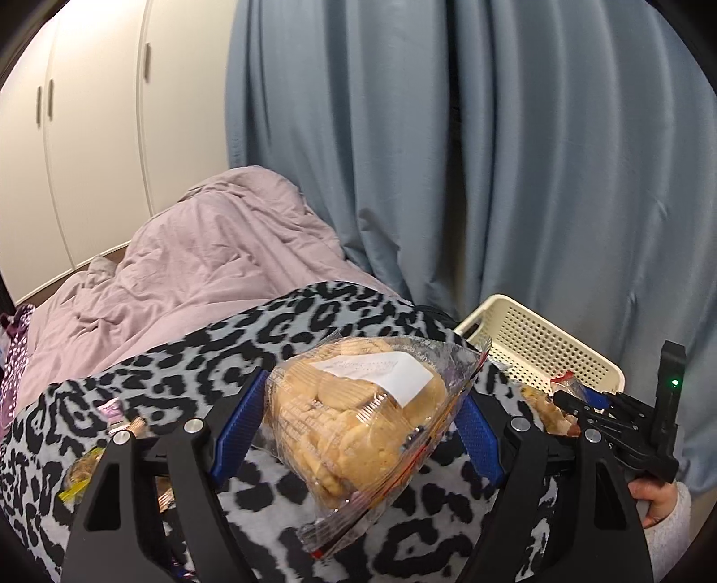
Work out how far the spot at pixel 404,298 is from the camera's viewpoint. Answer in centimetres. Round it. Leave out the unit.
69
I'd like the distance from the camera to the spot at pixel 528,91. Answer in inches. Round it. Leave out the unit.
10
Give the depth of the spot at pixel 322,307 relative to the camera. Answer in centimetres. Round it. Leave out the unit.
35
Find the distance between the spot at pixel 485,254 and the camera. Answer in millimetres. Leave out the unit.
458
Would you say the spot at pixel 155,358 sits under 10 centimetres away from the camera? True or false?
false
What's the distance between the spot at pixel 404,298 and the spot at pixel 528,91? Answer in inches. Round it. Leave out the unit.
21
